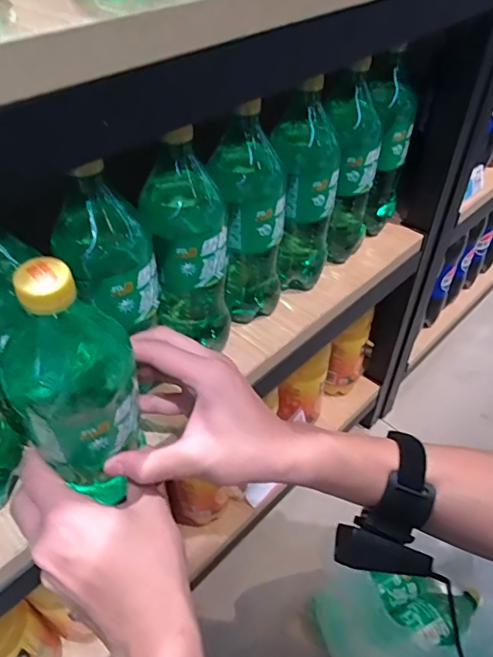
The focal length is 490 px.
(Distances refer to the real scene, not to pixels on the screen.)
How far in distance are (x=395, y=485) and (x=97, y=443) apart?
0.21 metres

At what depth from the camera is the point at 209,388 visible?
36.0cm

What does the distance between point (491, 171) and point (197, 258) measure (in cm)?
66.8

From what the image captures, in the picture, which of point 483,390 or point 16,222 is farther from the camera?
point 483,390

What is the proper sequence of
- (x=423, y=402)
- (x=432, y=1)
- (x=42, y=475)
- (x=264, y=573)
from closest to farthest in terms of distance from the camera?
(x=42, y=475), (x=432, y=1), (x=264, y=573), (x=423, y=402)

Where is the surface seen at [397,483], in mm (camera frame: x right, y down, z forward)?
(111, 114, 363)

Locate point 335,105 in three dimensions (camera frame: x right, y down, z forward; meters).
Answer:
(0.103, -0.258, 0.573)

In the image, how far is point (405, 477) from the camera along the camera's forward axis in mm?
364

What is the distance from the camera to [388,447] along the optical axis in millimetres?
380

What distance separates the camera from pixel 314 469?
364mm

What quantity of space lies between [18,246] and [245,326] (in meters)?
0.28

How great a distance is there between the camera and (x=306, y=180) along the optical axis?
0.52 meters

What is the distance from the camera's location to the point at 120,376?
326mm

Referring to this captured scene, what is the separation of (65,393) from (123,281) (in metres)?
0.12

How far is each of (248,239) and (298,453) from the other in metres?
0.23

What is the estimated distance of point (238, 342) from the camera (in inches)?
22.26

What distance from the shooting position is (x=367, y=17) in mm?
378

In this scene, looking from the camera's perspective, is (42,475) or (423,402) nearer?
(42,475)

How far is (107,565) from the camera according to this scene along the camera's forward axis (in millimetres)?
300

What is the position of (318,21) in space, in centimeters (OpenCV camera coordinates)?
(4.9, -20.9, 33.6)

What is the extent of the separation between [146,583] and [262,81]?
0.34m

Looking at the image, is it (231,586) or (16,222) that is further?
(231,586)

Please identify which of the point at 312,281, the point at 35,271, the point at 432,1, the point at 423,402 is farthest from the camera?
the point at 423,402
